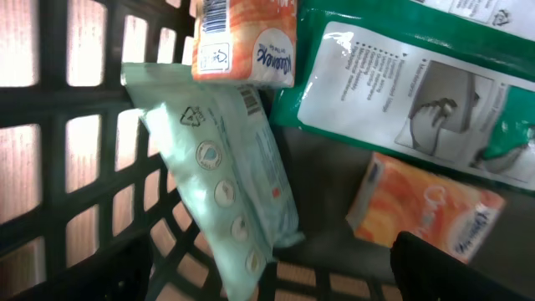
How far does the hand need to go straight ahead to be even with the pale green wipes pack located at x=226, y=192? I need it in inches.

1.3 in

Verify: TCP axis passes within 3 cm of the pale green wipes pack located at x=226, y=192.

yes

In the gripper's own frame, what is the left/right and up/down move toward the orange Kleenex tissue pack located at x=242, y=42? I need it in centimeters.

left 1.0 cm, up 6.3 cm

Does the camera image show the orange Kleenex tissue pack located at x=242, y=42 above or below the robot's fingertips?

above

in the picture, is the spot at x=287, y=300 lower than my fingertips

yes

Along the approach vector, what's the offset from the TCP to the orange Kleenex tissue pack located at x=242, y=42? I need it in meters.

0.051 m

